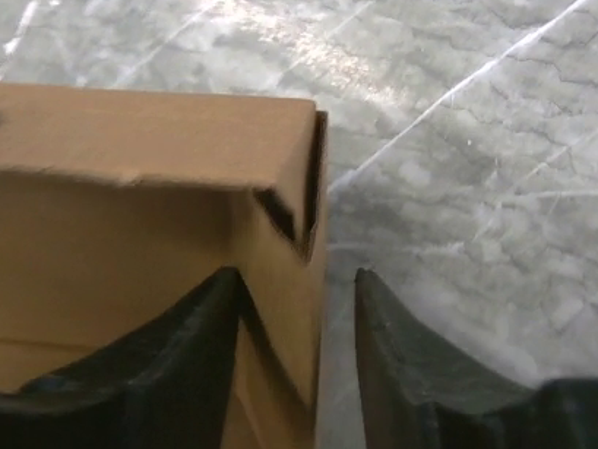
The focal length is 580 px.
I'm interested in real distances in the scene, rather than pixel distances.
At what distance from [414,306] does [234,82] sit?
0.094 meters

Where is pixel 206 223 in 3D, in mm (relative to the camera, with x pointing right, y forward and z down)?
(-26, 161, 0)

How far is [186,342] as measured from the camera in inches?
3.79

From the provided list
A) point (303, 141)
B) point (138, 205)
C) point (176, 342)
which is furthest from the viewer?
point (138, 205)

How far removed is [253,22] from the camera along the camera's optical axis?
19.1 centimetres

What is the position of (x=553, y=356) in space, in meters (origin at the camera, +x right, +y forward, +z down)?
(0.076, 0.170, 0.039)

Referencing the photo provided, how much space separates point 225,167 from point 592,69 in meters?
0.124

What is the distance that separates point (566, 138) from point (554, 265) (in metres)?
0.038

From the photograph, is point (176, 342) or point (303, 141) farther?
point (303, 141)

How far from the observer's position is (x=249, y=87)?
0.192 m

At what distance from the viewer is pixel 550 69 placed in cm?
16.8

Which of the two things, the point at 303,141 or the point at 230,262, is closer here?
the point at 303,141

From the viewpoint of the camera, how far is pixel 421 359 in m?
0.087

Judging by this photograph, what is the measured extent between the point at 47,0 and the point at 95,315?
11.8 cm

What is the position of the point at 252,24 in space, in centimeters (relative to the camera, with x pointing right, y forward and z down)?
(-1.6, 19.1, -6.7)

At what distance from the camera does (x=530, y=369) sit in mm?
172

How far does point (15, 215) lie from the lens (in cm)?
16.8

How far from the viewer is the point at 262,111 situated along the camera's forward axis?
0.416 ft

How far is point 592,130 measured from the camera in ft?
0.543

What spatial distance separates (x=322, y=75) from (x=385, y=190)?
4.3 centimetres

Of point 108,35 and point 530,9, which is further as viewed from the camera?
point 108,35

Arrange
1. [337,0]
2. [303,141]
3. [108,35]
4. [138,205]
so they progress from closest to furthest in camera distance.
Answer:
[303,141]
[138,205]
[337,0]
[108,35]

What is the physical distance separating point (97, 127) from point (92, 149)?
1.2 centimetres
